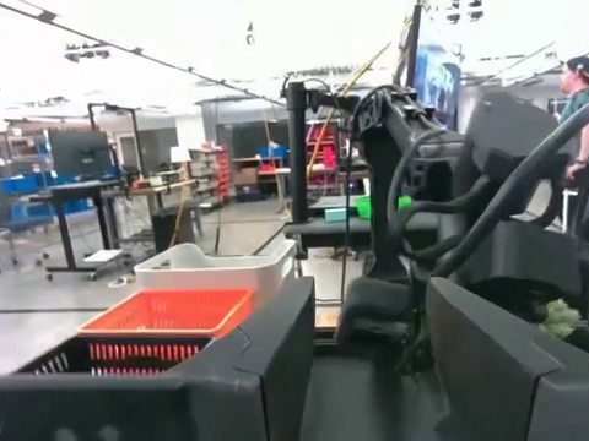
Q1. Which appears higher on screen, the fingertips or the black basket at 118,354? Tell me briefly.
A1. In the frame, the fingertips appear higher than the black basket at 118,354.

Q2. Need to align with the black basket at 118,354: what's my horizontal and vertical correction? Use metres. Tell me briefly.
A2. Go 0.221 m left and 0.194 m down.

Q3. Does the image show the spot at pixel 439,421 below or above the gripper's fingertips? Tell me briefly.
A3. The spot at pixel 439,421 appears below the gripper's fingertips in the image.

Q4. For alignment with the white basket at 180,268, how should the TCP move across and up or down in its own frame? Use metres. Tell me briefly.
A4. Move 0.209 m left and 0.170 m down.

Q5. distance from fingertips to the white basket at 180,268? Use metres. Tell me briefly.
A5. Something like 0.447 m.

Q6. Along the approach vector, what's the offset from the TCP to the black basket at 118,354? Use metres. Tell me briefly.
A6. Roughly 0.218 m.

